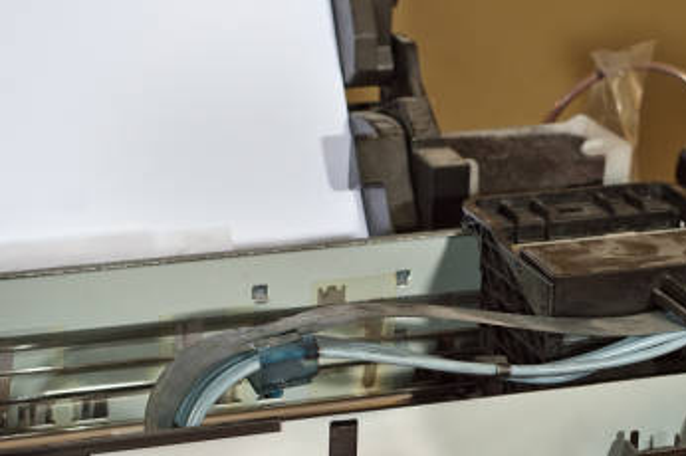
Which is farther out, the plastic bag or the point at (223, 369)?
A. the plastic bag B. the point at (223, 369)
A. the plastic bag
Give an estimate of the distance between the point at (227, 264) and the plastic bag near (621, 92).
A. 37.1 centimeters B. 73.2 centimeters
A. 37.1 centimeters
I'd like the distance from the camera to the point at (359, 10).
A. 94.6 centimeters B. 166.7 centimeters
A. 94.6 centimeters
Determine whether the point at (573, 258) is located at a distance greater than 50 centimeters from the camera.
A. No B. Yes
B. Yes
